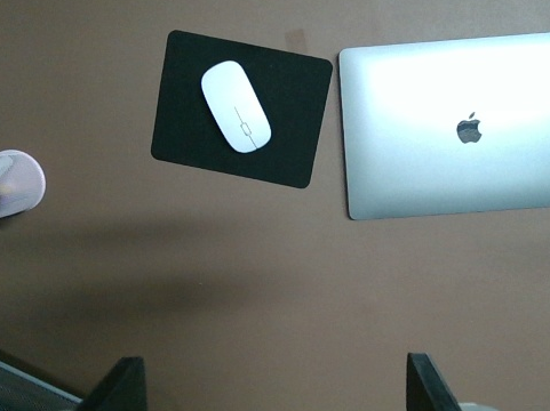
sideways + vertical offset from gripper axis to the white mouse seen at (232, 102)
A rough figure will do. Spell it out.
left seventy-eight millimetres and up one hundred forty-four millimetres

How much do I need to move up or down, in my own frame, to center the gripper on the black mousepad seen at (288, 81)? A rough figure will do. Spell it out.
up one hundred seventy-one millimetres

Tell me how much farther the gripper must advance to line up with the white mouse seen at (232, 102). A rough figure will do. Spell it out.
three hundred seventy-six millimetres

What's the along-axis gap between the gripper tips and the black mousepad seen at (288, 81)? A rough figure will do. Spell it out.
three hundred ninety-five millimetres

